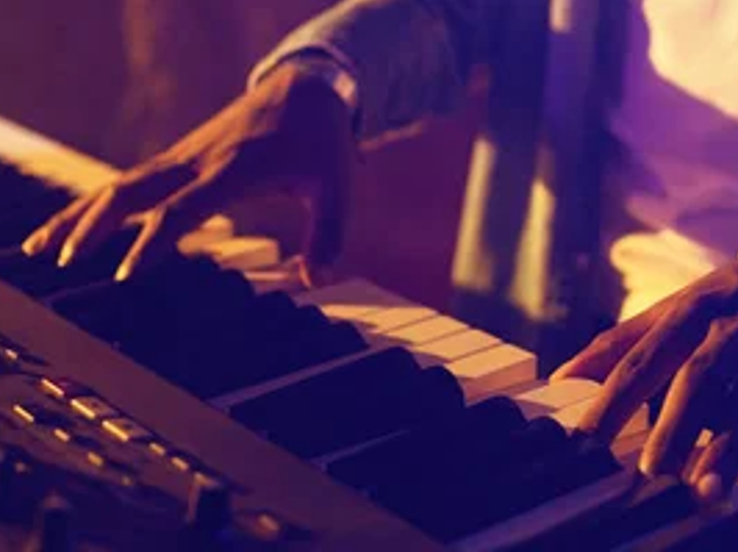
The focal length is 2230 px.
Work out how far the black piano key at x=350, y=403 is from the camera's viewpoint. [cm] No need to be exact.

Maybe 91 cm.

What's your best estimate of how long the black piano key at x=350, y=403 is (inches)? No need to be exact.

3 in.

